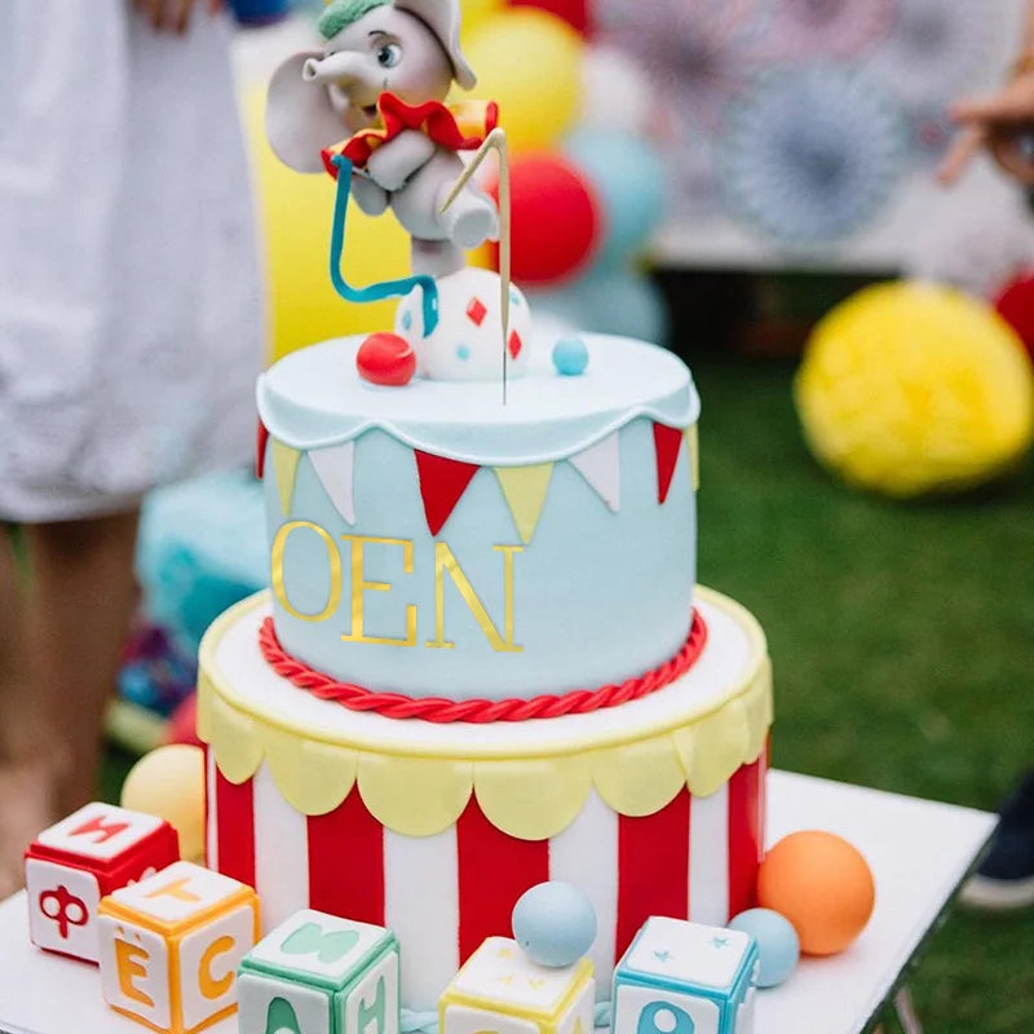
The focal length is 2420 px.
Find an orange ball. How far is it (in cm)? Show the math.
Location: (818, 889)
Endpoints: (782, 839), (853, 939)
Size in pixels = sqrt((853 - 782)^2 + (939 - 839)^2) = 123 px
Real size: about 4.4 cm
Depth = focal length * real size / size in pixels = 2420 * 4.4 / 123 = 86.6 cm
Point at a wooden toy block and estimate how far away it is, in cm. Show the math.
Location: (89, 871)
Endpoints: (30, 936), (144, 814)
Size in pixels = sqrt((144 - 30)^2 + (936 - 814)^2) = 167 px
Real size: about 6.1 cm
Depth = focal length * real size / size in pixels = 2420 * 6.1 / 167 = 88.4 cm
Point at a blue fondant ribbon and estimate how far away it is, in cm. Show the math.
Location: (374, 287)
Endpoints: (334, 158), (424, 336)
Size in pixels = sqrt((424 - 334)^2 + (336 - 158)^2) = 199 px
Real size: about 7.1 cm
Depth = focal length * real size / size in pixels = 2420 * 7.1 / 199 = 86.3 cm
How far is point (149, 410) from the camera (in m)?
1.072
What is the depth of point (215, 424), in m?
1.103
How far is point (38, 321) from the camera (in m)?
1.029
